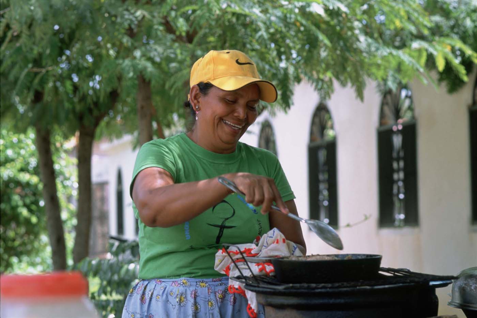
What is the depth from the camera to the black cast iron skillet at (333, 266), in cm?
249.6
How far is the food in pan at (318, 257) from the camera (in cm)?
265.7
